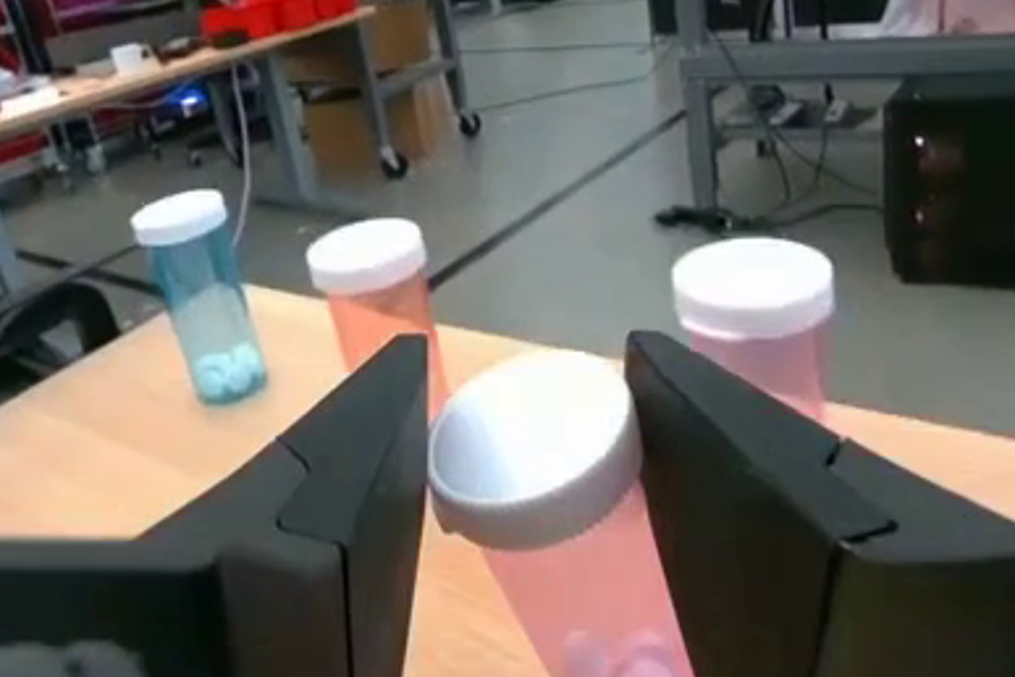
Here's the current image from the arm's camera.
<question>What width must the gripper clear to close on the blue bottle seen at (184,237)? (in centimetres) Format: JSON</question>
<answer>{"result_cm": 2.3}</answer>
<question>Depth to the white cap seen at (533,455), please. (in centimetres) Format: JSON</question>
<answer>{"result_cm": 9.7}</answer>
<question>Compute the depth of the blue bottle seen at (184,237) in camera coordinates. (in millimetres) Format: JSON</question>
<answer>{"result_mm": 242}</answer>
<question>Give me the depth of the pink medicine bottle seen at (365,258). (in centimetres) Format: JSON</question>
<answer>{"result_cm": 19.0}</answer>
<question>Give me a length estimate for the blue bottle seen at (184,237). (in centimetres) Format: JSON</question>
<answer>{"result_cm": 6.4}</answer>
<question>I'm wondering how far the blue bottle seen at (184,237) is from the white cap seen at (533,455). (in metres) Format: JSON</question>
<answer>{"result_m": 0.169}</answer>
